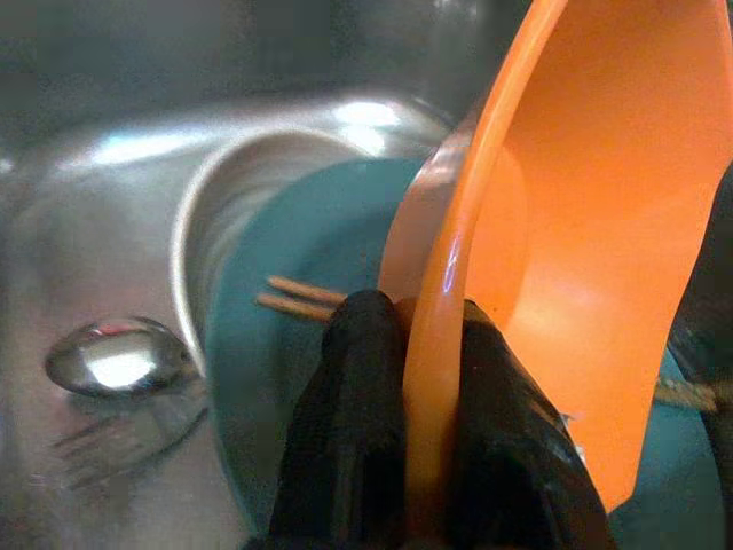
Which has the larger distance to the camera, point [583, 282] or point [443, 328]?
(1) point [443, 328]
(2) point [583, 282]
(2) point [583, 282]

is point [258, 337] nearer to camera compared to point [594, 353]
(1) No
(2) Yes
(2) Yes

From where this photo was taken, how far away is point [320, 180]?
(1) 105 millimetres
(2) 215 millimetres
(2) 215 millimetres

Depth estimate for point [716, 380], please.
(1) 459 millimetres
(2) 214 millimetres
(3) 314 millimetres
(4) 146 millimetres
(2) 214 millimetres

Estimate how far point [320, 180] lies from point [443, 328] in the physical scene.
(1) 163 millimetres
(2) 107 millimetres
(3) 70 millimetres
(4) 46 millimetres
(1) 163 millimetres

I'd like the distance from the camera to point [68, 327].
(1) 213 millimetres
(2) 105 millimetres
(1) 213 millimetres

